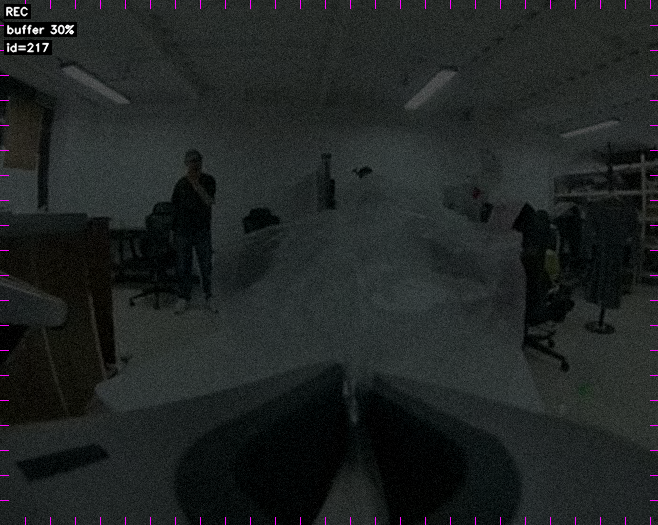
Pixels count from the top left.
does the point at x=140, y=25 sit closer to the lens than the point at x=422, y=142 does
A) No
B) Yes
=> B)
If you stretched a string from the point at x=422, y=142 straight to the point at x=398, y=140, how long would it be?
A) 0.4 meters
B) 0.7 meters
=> A)
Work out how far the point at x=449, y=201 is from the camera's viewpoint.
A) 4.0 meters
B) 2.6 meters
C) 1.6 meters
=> A)
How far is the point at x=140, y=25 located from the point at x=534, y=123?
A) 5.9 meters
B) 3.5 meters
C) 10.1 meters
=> A)
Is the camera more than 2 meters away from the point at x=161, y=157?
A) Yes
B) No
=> A)
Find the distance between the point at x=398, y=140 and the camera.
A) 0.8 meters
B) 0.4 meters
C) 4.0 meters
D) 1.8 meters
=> C)
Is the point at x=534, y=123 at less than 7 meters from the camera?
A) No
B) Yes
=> B)
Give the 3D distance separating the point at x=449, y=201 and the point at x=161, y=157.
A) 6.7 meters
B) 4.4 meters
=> B)
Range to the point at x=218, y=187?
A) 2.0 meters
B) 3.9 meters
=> B)
